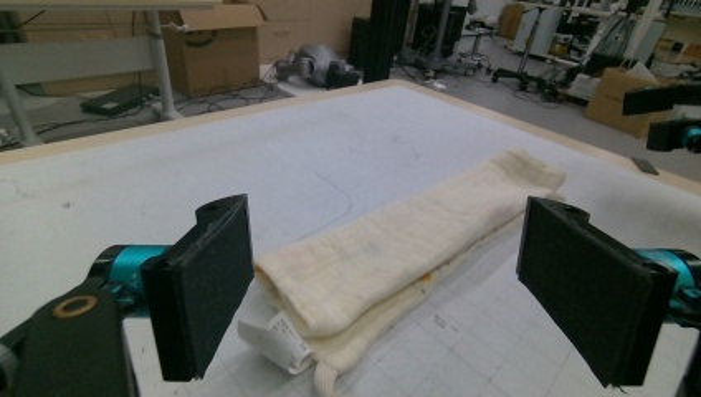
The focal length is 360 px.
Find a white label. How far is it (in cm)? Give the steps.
Position in the image: (276, 336)
Edges: (263, 352), (291, 324)
Apparent span = sqrt((291 - 263)^2 + (352 - 324)^2) = 40 px
Actual span ≈ 1.9 cm
Distance from the camera = focal length * actual span / apparent span = 360 * 1.9 / 40 = 17.1 cm
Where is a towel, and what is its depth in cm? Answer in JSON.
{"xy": [405, 243], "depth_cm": 24.8}
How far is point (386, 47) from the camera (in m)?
1.452
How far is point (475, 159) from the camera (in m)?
0.417
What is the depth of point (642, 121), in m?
2.565
